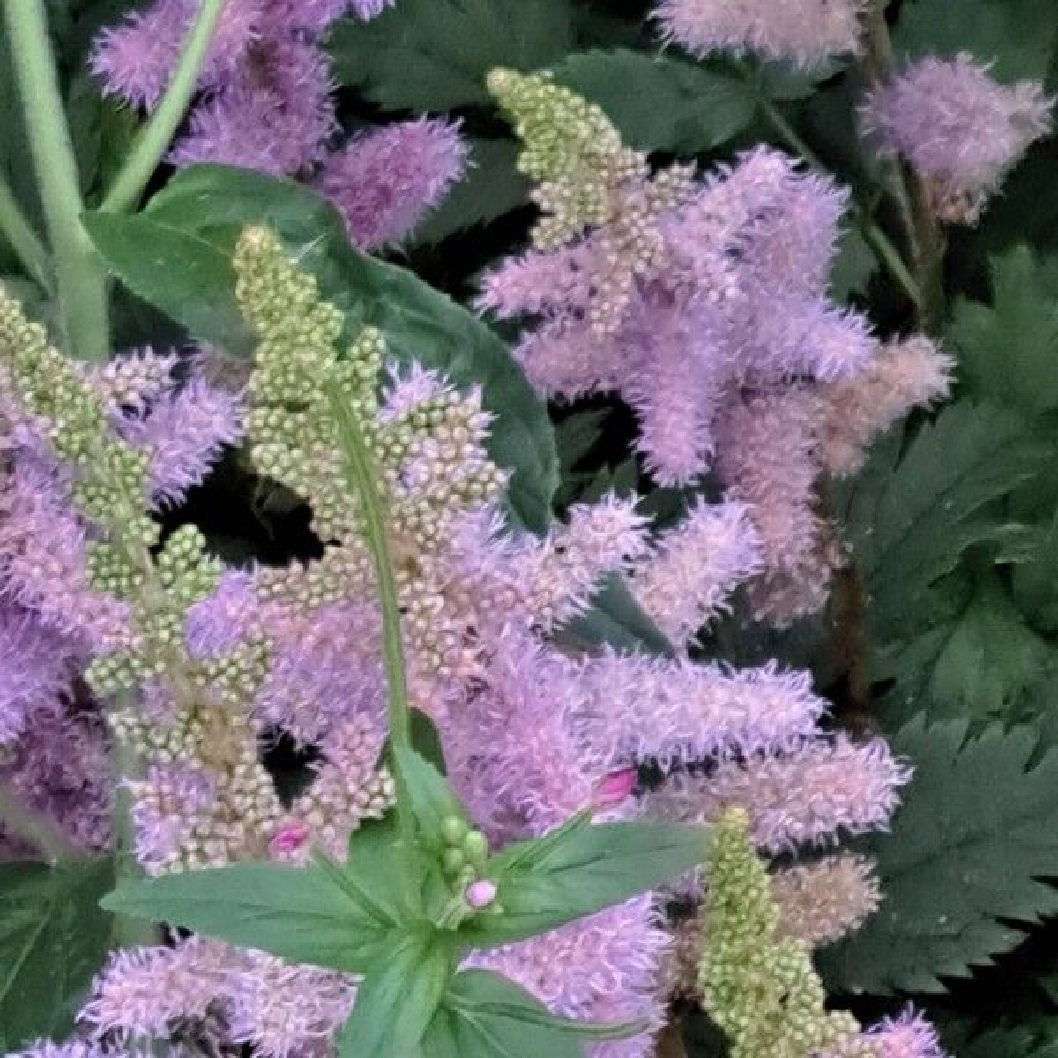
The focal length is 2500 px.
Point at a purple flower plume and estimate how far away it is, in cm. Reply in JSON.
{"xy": [392, 177], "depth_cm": 42.7}
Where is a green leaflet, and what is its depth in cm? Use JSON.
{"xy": [344, 279], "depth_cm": 39.5}
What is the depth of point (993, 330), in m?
0.473
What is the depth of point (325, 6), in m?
0.403
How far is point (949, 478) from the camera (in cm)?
46.9
